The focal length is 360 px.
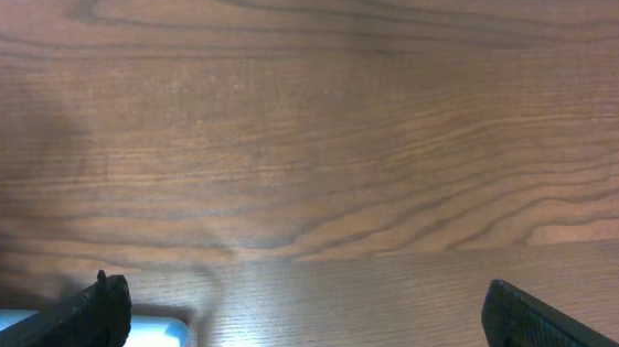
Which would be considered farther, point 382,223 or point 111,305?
point 382,223

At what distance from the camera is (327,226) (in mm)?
332

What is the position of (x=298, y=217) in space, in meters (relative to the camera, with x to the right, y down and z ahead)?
(-0.010, 0.041, 0.332)

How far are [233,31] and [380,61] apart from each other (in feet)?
0.468

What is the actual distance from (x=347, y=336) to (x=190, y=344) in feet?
0.461

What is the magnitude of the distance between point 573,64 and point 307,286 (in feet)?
1.113

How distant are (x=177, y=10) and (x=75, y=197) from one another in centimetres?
19.9

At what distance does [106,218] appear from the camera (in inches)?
12.73

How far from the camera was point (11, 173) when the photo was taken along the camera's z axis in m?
0.321

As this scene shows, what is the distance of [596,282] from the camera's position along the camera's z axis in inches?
13.48

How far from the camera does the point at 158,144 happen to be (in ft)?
1.081

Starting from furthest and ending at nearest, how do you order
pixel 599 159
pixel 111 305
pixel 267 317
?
1. pixel 599 159
2. pixel 267 317
3. pixel 111 305

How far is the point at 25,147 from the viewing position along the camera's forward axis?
0.323 m

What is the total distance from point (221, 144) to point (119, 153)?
9.4 centimetres

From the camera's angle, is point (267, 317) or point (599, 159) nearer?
point (267, 317)

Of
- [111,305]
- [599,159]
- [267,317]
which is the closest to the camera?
[111,305]

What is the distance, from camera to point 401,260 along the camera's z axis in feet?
1.096

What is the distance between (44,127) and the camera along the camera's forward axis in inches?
12.80

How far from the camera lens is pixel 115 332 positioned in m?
0.088

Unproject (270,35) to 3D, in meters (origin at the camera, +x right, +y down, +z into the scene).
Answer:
(-0.037, -0.131, 0.340)

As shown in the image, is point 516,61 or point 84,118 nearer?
point 84,118

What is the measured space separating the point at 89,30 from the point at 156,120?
10.7cm

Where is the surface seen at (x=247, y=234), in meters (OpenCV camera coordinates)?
(-0.057, 0.056, 0.329)
